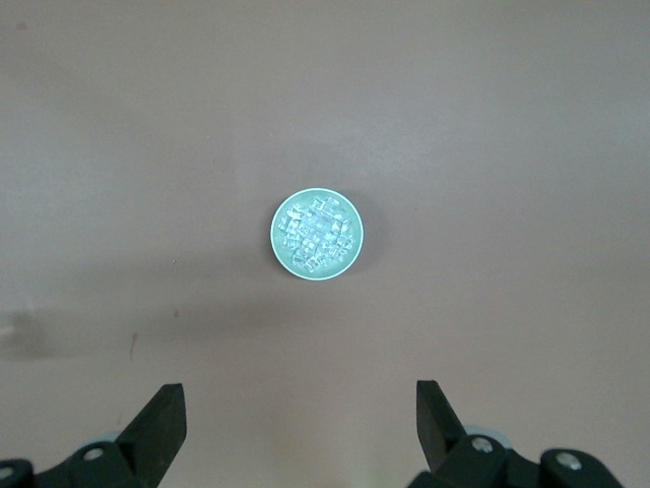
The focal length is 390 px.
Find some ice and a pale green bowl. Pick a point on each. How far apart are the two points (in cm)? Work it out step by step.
Ice: at (317, 232), depth ≈ 59.6 cm
Pale green bowl: at (276, 234), depth ≈ 58.6 cm
Difference across the image ≈ 6.0 cm
Depth difference = 59.6 − 58.6 = 1.0 cm
Total distance = √(difference across the image² + depth difference²) = √(6.0² + 1.0²) = 6.1 cm
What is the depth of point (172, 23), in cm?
57.5
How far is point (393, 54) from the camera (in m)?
0.59
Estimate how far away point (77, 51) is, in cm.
57.5
